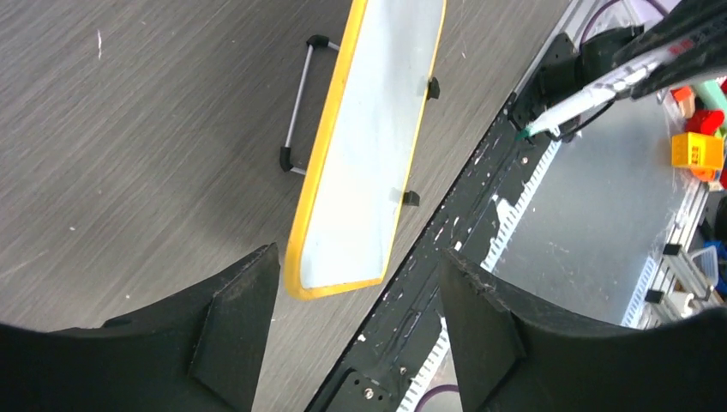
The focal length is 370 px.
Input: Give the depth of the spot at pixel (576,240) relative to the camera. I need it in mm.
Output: 622
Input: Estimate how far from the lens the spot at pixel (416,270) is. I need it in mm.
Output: 472
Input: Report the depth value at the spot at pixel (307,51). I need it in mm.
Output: 405
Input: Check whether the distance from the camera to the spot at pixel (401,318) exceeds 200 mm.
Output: Yes
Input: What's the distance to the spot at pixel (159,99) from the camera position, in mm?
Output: 338
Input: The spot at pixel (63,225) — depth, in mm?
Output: 306
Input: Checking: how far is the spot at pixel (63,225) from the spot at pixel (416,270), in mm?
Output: 365
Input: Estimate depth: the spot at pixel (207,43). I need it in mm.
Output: 358
